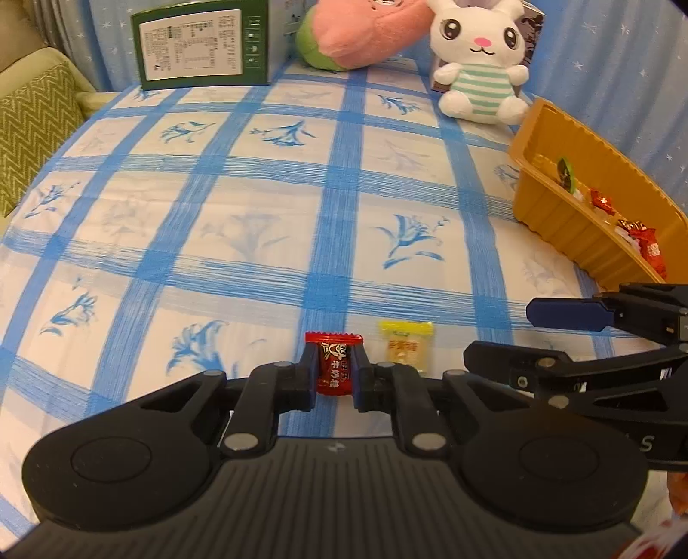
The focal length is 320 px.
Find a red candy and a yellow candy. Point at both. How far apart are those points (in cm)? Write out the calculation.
Red candy: at (335, 367), depth ≈ 14.6 cm
Yellow candy: at (405, 350), depth ≈ 17.2 cm
Gap across the image ≈ 3.9 cm
Depth gap = 17.2 - 14.6 = 2.6 cm
Straight-line distance = √(gap across the image² + depth gap²) = √(3.9² + 2.6²) = 4.7 cm
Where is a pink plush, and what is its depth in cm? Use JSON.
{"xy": [366, 32], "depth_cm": 33.4}
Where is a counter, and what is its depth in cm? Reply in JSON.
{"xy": [240, 232], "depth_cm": 22.3}
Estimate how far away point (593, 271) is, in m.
0.222
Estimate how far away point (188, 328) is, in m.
0.179
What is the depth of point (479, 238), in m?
0.241
